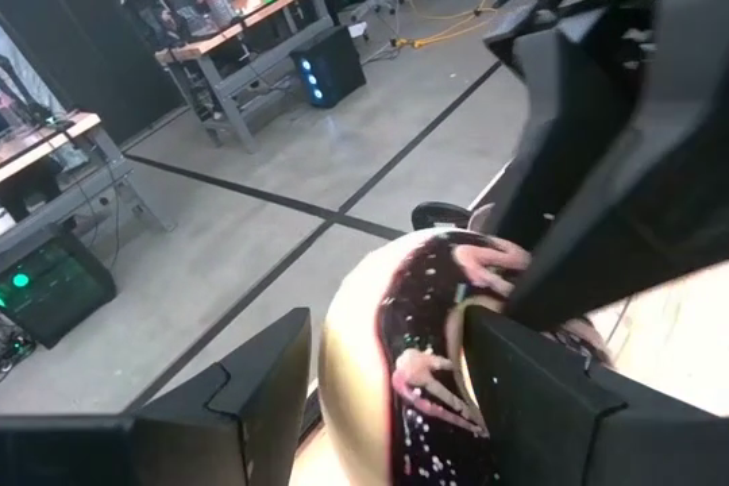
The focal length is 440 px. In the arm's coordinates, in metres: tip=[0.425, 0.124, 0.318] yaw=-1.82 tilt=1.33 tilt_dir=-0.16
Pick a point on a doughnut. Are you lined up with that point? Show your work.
Doughnut: at (397, 339)
Going straight down, the gripper lands at: (393, 323)
Offset right in the image ≈ 0.003 m
Offset up in the image ≈ -0.016 m
Image right, in the arm's axes = (cos(yaw), sin(yaw)) = (cos(-1.82), sin(-1.82)) = (-0.247, -0.969)
Image up, in the arm's axes = (-sin(yaw), cos(yaw)) = (0.969, -0.247)
Move = offset right · image right + offset up · image up = 0.003 · (-0.247, -0.969) + (-0.016) · (0.969, -0.247) = (-0.016, 0.001) m
New position = tip + move = (0.425, 0.124) + (-0.016, 0.001) = (0.409, 0.125) m
Distance to move = √((-0.016)² + 0.001²) = 0.016 m
Lined up (within 0.02 m)? 0.016 < 0.02, so yes
